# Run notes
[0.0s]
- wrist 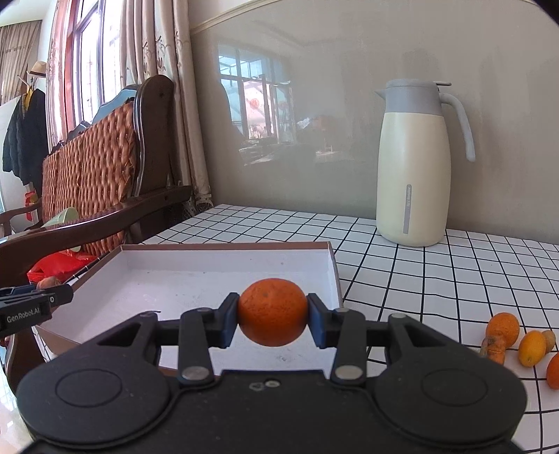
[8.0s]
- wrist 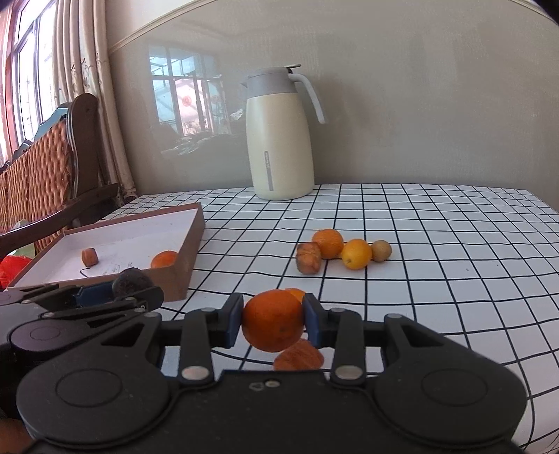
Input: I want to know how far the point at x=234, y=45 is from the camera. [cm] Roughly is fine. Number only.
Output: 52
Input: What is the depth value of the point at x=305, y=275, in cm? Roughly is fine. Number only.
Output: 29
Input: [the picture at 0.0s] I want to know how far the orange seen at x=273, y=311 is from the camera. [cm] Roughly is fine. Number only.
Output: 11
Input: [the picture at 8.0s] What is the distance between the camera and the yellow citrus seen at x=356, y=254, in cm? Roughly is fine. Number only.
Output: 27
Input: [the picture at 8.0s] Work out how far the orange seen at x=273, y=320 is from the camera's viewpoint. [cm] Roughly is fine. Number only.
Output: 12
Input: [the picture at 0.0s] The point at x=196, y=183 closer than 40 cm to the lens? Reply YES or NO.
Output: NO.
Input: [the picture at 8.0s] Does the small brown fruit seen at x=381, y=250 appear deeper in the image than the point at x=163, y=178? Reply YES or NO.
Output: NO.
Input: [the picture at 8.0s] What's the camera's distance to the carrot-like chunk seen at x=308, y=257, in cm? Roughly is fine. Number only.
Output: 28
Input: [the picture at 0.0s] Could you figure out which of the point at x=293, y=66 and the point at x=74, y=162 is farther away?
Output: point at x=74, y=162
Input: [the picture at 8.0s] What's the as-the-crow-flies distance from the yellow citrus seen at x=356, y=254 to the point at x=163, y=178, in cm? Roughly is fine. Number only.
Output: 69
